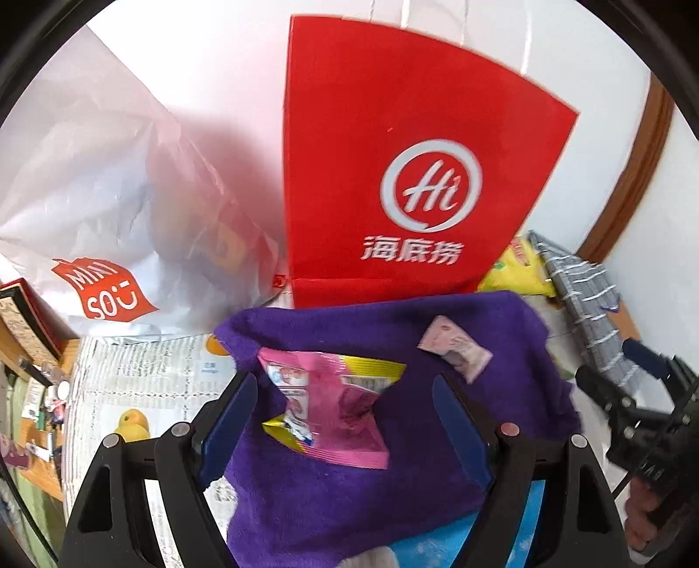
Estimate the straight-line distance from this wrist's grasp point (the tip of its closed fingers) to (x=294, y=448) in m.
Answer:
0.096

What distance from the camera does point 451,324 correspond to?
0.282 metres

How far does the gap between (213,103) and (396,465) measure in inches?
14.61

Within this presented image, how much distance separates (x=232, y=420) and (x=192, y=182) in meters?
0.167

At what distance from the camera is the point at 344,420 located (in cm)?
16.6

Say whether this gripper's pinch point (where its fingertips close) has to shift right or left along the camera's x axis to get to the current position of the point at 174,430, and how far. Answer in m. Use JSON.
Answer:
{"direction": "left", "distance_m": 0.054}

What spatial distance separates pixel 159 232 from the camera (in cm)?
13.7

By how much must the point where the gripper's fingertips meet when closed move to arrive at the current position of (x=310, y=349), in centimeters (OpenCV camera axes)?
(-3.2, 0.9, 12.3)

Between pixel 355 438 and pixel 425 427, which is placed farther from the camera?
pixel 425 427

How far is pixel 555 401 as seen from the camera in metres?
0.215

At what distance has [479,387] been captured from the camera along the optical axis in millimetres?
246

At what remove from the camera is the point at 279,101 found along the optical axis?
197mm

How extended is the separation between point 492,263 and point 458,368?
119 millimetres

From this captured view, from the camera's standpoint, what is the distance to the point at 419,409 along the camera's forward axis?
0.752 feet

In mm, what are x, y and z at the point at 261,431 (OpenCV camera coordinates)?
(-63, 97, 180)

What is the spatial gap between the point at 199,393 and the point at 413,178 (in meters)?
0.259

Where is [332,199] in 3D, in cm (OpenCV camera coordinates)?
(-0.9, -7.7, 18.7)

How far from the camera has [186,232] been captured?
6.26 inches

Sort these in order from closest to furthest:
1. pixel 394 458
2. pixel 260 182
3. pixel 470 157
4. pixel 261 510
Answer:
1. pixel 261 510
2. pixel 470 157
3. pixel 394 458
4. pixel 260 182

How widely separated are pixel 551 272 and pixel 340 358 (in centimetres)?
37.5

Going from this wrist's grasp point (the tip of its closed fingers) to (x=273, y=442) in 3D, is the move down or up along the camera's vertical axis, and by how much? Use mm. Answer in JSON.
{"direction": "down", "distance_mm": 72}

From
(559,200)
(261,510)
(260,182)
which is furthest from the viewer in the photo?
(559,200)

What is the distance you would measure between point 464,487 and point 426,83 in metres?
0.313

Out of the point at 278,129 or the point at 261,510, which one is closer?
the point at 261,510

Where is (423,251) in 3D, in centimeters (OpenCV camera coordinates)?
(7.4, -4.8, 23.9)

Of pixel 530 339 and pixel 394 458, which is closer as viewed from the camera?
pixel 394 458

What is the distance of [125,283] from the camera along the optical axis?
0.156 meters
